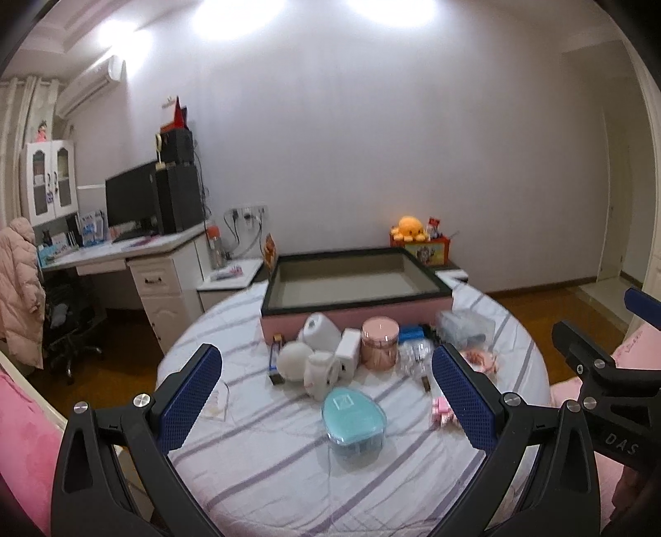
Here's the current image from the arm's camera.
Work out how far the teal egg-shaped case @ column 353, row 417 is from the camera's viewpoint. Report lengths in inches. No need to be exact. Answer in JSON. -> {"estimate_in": 8}
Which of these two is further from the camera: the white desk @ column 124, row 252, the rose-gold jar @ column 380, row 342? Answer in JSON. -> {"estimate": "white desk"}
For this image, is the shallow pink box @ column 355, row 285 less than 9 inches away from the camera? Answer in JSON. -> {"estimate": false}
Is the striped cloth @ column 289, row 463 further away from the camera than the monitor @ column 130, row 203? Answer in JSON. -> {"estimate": false}
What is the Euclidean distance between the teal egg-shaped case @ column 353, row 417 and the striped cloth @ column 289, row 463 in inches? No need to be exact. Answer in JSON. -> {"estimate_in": 3}
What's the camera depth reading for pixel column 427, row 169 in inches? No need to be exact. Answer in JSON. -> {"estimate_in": 55}
